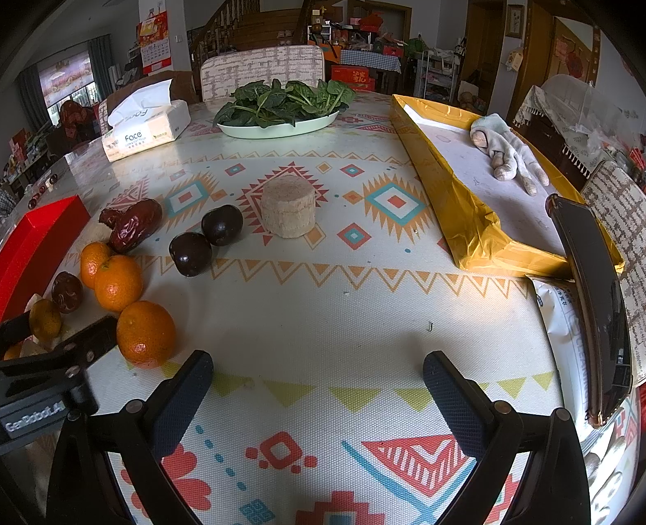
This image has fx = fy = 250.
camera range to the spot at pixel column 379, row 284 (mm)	140
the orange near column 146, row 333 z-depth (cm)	9.1
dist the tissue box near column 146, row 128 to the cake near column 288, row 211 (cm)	32.3
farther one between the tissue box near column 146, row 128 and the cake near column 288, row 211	tissue box
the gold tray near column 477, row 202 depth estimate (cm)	12.5
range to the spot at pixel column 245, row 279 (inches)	5.6
